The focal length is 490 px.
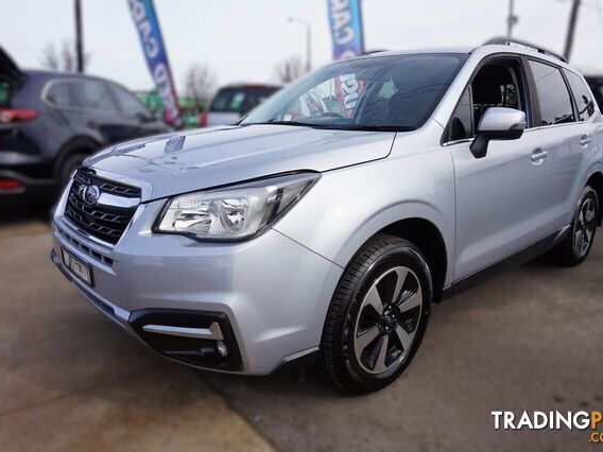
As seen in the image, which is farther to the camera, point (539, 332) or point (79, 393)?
point (539, 332)

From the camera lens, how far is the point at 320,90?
310 cm

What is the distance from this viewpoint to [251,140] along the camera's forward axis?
7.71 ft

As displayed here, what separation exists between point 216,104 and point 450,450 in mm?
8813

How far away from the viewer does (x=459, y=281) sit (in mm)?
2564

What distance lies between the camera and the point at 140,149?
245 cm

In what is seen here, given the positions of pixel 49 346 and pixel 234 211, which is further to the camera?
pixel 49 346

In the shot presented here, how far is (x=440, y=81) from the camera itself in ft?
8.47

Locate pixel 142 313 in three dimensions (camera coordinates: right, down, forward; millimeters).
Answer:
(-595, 329, 1870)

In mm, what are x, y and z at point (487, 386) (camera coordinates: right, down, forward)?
(873, 753, 2285)

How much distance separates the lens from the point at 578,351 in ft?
8.51

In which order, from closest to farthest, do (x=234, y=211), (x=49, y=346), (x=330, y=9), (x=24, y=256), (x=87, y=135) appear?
(x=234, y=211)
(x=49, y=346)
(x=24, y=256)
(x=87, y=135)
(x=330, y=9)

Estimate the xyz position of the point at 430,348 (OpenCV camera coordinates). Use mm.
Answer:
(703, 667, 2667)

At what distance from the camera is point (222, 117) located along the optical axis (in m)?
9.37

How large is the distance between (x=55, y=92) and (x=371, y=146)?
4.55 meters

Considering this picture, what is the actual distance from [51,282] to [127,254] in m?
2.31

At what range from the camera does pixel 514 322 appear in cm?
298

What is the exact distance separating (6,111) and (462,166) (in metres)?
4.58

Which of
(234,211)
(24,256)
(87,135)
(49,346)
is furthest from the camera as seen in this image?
(87,135)

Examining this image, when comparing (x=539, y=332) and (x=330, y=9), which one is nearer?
(x=539, y=332)

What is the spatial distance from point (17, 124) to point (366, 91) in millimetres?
3873

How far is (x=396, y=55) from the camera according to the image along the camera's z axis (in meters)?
3.06

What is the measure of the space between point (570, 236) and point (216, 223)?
3014mm
